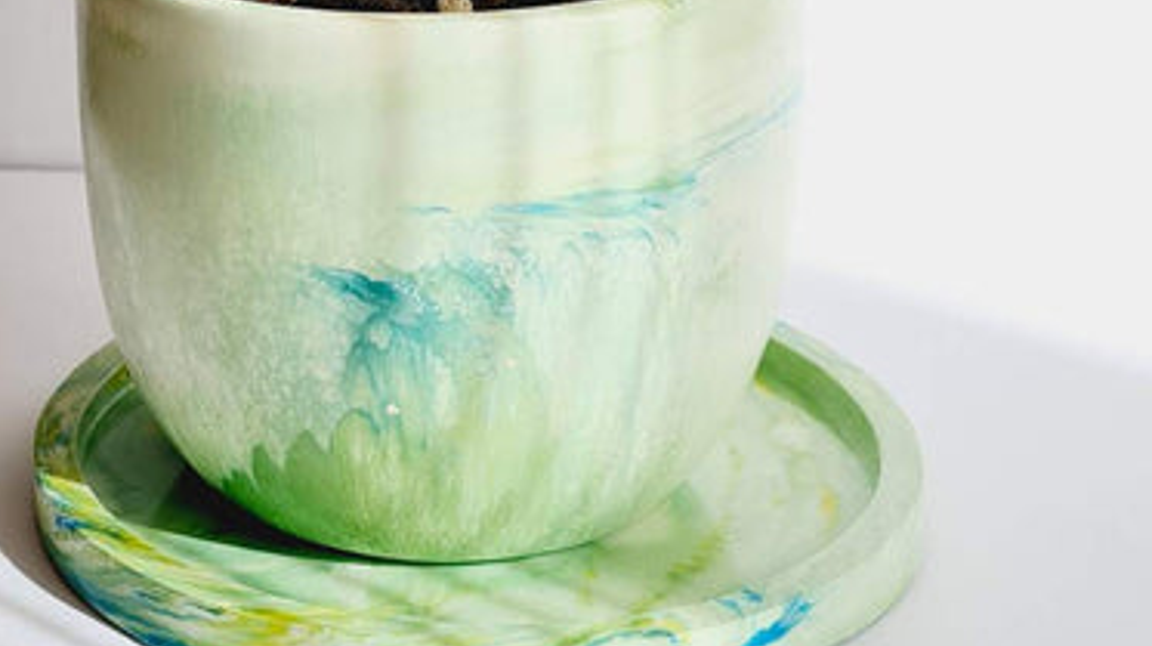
i need the depth for the round saucer at (x=529, y=616)
Measure in cm. Round it.

43 centimeters

